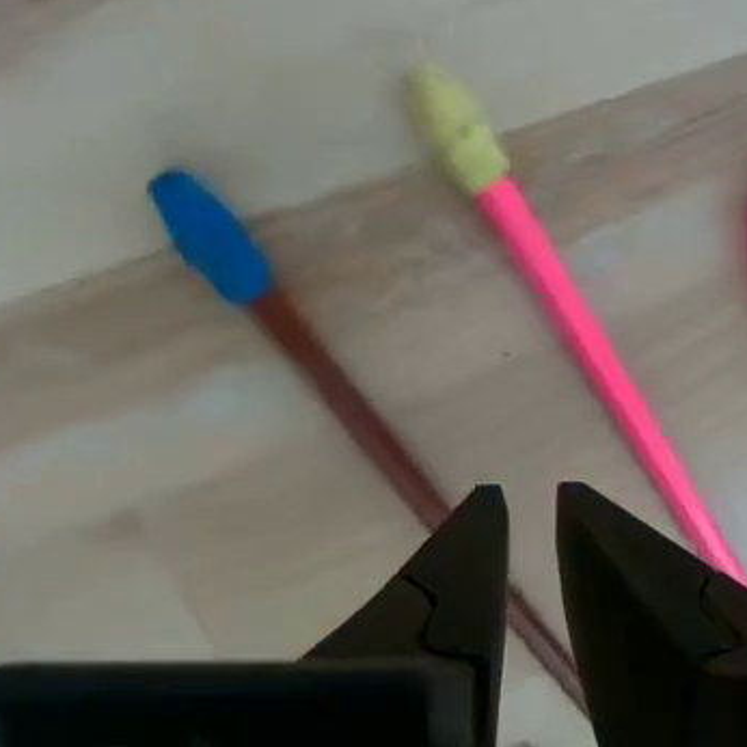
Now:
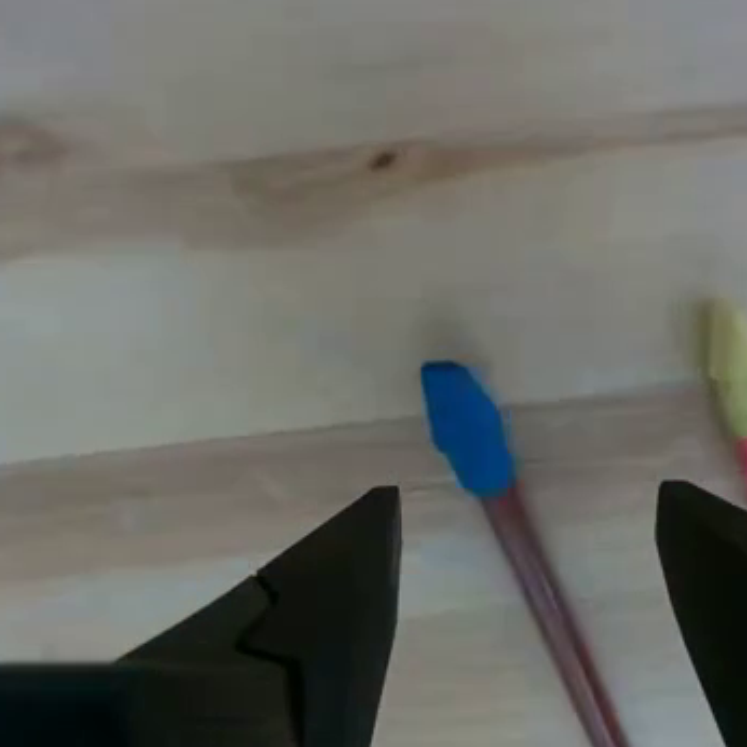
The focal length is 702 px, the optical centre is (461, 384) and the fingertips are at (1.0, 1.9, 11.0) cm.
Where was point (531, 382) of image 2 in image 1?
[275, 185]
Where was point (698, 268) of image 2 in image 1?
[392, 45]
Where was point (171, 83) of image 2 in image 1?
out of view
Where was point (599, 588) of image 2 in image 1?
[406, 390]
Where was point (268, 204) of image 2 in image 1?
out of view
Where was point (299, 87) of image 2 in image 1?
out of view
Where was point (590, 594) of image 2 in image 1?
[401, 400]
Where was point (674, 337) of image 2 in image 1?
[387, 113]
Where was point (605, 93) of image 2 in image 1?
out of view
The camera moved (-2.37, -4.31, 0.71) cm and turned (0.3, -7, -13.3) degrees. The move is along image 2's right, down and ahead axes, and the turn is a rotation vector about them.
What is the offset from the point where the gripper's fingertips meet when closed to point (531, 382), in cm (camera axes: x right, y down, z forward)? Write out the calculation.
Match in image 1: (275, 185)
Lens distortion: small
With the camera's turn undone = (275, 185) rotated by (-0.3, 7, 13.3) degrees = (413, 166)
Parallax in y = 166 − 382 = -216 px
Pixels from centre = 166 − 384 = -218 px
Depth = (focal length × move down − pixels from centre × move ahead) / parallax = (702 × (-4.31) − (-218) × 0.71) / (-216) = (-3025.62 − (-154.78)) / (-216) = -2870.84 / (-216) = 13.3 cm
Right of the camera = (x − centre x) × depth / focal length = (531 − 461) × 13.3 / 702 = 1.3 cm
Down from the camera = (y − centre y) × depth / focal length = (382 − 384) × 13.3 / 702 = 0.0 cm
Offset = (right, down, depth) − fingertips = (1.3, 0.0, 13.3) − (1.0, 1.9, 11.0) = (0.3, -1.9, 2.3) cm
Between the fingers? no
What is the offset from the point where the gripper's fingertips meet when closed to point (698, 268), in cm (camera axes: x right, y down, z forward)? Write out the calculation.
Match in image 1: (392, 45)
Lens distortion: small
With the camera's turn undone = (392, 45) rotated by (-0.3, 7, 13.3) degrees = (557, 52)
Parallax in y = 52 − 268 = -216 px
Pixels from centre = 52 − 384 = -332 px
Depth = (focal length × move down − pixels from centre × move ahead) / parallax = (702 × (-4.31) − (-332) × 0.71) / (-216) = (-3025.62 − (-235.72)) / (-216) = -2789.9 / (-216) = 12.9 cm
Right of the camera = (x − centre x) × depth / focal length = (698 − 461) × 12.9 / 702 = 4.4 cm
Down from the camera = (y − centre y) × depth / focal length = (268 − 384) × 12.9 / 702 = -2.1 cm
Offset = (right, down, depth) − fingertips = (4.4, -2.1, 12.9) − (1.0, 1.9, 11.0) = (3.4, -4.0, 1.9) cm
Between the fingers? no
